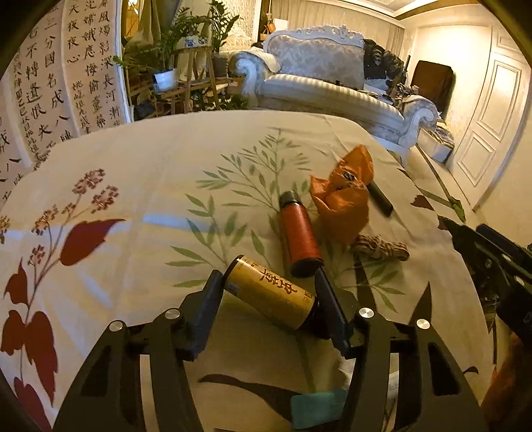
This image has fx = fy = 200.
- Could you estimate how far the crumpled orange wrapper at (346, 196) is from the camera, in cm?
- 14.0 centimeters
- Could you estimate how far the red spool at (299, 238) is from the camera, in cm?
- 13.8 centimeters
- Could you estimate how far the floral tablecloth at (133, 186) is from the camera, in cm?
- 18.8 centimeters
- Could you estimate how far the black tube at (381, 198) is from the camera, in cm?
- 19.7 centimeters
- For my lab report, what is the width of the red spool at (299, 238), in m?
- 0.021 meters
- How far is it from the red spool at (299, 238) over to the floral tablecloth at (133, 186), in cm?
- 18.5 centimeters
